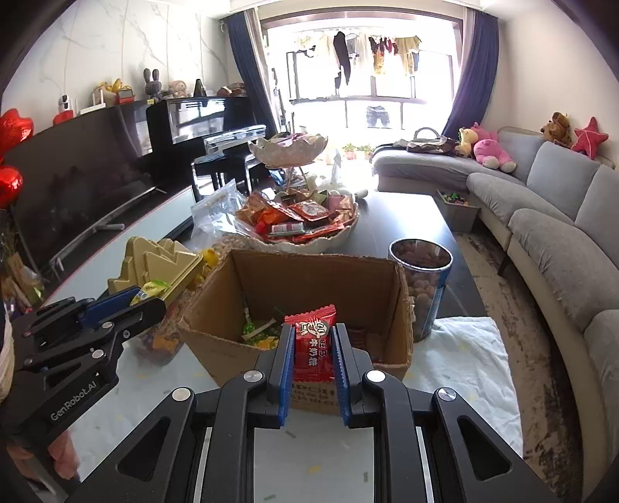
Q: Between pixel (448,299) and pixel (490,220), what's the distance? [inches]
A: Close to 44.8 in.
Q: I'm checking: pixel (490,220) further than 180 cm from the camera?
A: No.
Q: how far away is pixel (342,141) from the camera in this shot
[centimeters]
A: Looks like 362.7 cm.
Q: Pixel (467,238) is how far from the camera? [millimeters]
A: 1382 mm from the camera.
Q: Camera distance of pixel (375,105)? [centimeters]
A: Estimated at 322.2 cm.
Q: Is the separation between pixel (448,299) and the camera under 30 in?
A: Yes.
